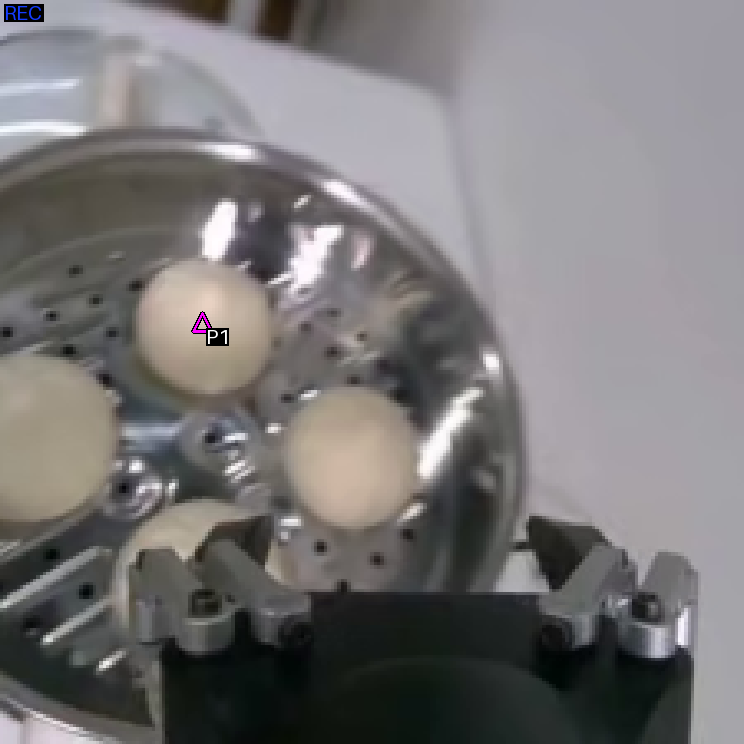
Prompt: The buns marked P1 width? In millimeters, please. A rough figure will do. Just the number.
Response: 73

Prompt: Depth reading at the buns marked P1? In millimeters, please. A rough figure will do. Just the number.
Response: 347

